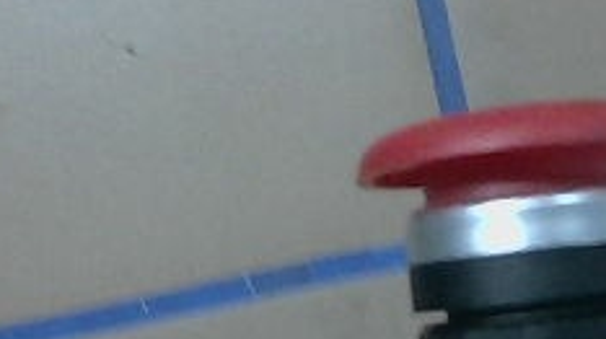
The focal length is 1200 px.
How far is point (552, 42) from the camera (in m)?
0.426
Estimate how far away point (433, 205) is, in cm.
13.6
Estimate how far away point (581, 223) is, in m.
0.131
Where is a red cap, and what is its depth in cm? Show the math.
Pixel: (529, 148)
Edges: (514, 108), (525, 195)
Span in the image = √((525 - 514)² + (195 - 108)²) = 88 px
Physical span ≈ 1.0 cm
Distance from the camera = focal length · physical span / span in the image = 1200 · 1.0 / 88 = 13.6 cm
